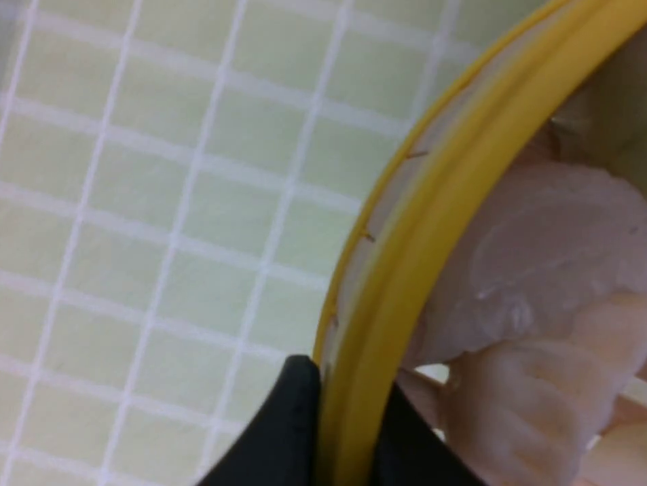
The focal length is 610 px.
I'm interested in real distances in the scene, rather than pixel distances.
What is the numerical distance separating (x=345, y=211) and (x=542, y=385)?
0.591 ft

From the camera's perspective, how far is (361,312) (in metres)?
0.085

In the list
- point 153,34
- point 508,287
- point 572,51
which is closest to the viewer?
point 572,51

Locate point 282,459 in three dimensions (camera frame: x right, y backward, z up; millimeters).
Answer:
(-5, -79, -28)

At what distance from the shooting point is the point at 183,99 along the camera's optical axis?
0.289 m

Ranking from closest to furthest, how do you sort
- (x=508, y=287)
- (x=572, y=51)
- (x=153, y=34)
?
1. (x=572, y=51)
2. (x=508, y=287)
3. (x=153, y=34)

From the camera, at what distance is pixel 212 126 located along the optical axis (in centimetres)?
29.1

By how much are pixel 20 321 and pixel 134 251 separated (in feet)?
0.211

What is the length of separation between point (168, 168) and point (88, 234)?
5.0 centimetres

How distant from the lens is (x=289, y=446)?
8.2 cm

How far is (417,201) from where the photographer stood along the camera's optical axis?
3.26 inches

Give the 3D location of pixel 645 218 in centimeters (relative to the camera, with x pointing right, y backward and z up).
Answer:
(6.3, -12.2, 0.5)

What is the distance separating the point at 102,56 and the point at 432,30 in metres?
0.155

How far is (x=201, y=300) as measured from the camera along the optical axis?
0.971 ft

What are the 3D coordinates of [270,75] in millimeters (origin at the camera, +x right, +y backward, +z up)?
(-25, -289, 79)

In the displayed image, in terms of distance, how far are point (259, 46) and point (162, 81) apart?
0.159 feet

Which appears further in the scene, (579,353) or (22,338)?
(22,338)

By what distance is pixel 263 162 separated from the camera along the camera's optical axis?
0.958ft

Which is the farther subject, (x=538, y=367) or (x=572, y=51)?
(x=538, y=367)

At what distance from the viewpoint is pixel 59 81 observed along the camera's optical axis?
11.35 inches

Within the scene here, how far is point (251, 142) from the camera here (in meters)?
0.291

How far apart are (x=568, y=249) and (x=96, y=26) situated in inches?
9.73

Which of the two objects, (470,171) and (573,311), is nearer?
(470,171)
